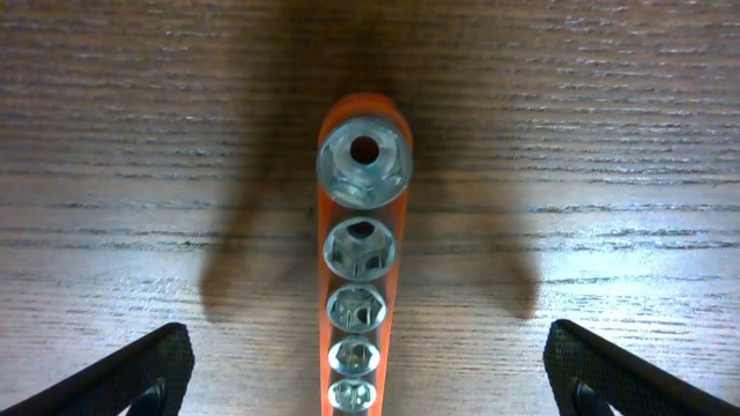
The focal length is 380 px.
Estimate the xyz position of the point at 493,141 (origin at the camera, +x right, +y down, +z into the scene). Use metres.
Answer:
(0.027, -0.015, 0.082)

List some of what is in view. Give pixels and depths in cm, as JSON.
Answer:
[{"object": "rail", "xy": [327, 283], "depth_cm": 7.7}]

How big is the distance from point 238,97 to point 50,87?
4.0 centimetres

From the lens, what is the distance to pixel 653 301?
0.10 m

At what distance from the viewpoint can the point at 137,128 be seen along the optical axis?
0.08m

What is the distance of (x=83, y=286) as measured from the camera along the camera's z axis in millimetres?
100

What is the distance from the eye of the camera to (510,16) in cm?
7.2

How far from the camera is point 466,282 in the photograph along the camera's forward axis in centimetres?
9.9

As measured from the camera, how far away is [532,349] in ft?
0.35

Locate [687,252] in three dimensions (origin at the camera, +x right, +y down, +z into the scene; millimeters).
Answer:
(80, 11, 94)

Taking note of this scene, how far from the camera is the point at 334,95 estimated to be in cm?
7.8

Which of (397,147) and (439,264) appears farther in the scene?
(439,264)

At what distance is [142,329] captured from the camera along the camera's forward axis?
4.18 inches

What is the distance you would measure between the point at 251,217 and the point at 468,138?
54 mm

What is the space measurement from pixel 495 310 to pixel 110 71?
0.352 feet

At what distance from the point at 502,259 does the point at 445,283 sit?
16mm

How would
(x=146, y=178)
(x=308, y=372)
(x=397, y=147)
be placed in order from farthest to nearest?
(x=308, y=372) > (x=146, y=178) > (x=397, y=147)

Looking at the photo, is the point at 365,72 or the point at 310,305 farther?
the point at 310,305
